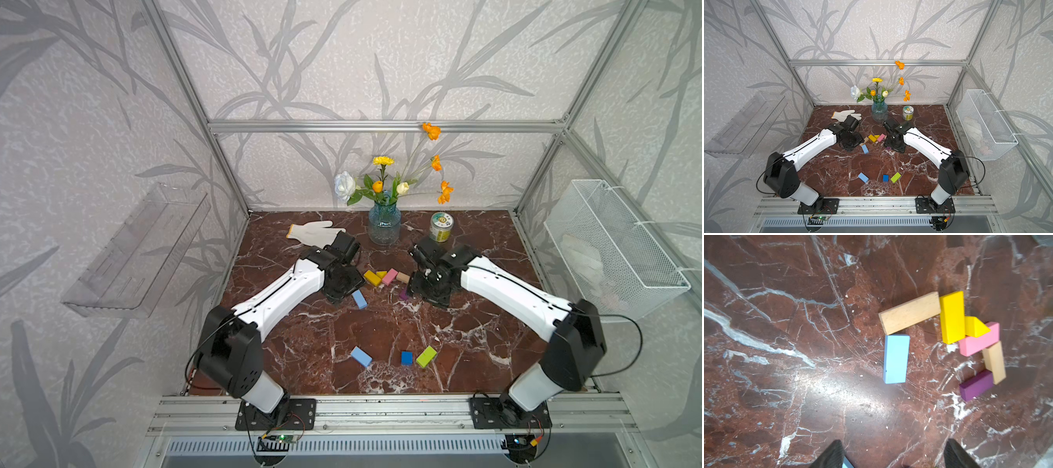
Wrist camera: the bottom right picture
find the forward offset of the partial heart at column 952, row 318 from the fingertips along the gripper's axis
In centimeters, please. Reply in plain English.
Close to 13.8 centimeters.
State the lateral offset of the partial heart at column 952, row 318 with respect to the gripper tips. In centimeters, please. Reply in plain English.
I'd say 7.8 centimeters right.
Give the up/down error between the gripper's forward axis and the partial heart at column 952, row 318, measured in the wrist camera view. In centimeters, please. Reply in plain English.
Should be 5.2 centimeters up.
